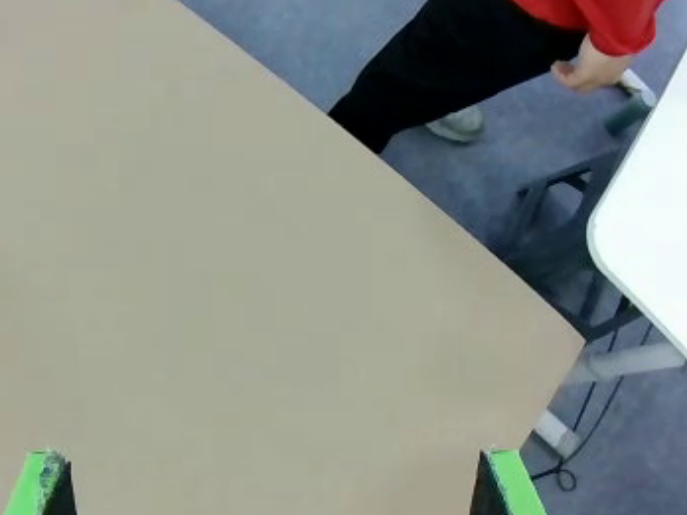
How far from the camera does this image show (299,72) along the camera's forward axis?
1724mm

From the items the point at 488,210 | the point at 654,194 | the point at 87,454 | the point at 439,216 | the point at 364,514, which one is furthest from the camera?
the point at 488,210

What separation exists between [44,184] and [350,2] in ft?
4.431

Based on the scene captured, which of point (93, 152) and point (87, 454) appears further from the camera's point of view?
point (93, 152)

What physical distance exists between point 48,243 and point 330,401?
0.308 meters

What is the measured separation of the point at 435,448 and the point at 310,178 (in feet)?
0.968

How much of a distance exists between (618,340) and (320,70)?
1007mm

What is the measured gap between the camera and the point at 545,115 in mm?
1887

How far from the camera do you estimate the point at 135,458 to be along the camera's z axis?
0.610 meters

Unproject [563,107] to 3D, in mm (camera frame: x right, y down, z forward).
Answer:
(619, -416, 1910)

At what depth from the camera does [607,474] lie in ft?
5.573

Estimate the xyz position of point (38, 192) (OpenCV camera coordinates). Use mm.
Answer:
(-292, -65, 644)

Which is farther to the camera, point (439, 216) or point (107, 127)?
point (439, 216)

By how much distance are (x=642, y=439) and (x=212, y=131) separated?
4.996 ft

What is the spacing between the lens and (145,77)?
69.7 cm

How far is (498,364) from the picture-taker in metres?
0.720

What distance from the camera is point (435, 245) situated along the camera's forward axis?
0.733 m

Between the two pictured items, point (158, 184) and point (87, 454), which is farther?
point (158, 184)

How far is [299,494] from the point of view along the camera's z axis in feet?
2.097

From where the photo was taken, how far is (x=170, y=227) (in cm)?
66.7

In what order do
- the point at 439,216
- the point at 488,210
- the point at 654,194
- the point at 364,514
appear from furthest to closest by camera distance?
the point at 488,210 → the point at 654,194 → the point at 439,216 → the point at 364,514

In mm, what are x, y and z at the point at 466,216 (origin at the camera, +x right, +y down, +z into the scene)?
(304, -102, 1741)

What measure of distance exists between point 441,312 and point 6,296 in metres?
0.424
